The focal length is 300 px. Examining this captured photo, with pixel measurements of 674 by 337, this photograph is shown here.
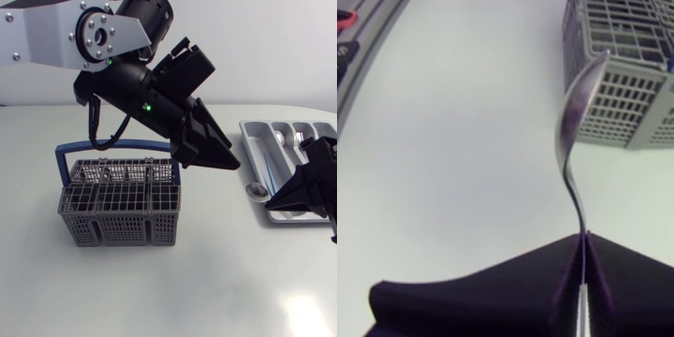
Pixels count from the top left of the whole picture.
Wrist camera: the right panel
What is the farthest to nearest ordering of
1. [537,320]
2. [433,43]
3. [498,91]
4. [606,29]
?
1. [433,43]
2. [498,91]
3. [606,29]
4. [537,320]

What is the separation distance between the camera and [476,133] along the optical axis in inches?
12.37

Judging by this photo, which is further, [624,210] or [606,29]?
[624,210]

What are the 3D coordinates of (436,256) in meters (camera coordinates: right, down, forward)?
(-0.064, 0.076, 0.258)

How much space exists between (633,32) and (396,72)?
0.288m

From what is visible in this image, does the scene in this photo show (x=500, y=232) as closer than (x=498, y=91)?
Yes

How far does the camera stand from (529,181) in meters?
0.288

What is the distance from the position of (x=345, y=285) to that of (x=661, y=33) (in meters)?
0.365

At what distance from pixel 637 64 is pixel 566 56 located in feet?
0.466

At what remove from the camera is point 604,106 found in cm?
24.9

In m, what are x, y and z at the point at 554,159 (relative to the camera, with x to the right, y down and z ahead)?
(0.049, -0.009, 0.298)

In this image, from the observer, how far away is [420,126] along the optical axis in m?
0.322

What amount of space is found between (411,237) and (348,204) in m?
0.082

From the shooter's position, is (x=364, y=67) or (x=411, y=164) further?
(x=364, y=67)

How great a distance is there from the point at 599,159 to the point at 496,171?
0.346 ft

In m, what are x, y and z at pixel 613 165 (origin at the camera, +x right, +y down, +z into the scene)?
(0.108, -0.003, 0.292)

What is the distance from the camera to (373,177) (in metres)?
0.295

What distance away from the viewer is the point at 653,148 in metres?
0.297

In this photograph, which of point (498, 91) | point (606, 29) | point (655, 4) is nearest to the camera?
point (606, 29)

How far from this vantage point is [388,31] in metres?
0.397

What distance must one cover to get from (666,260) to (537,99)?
21.9 centimetres

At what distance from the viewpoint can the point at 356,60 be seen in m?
0.332

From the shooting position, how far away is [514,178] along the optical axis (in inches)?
11.40
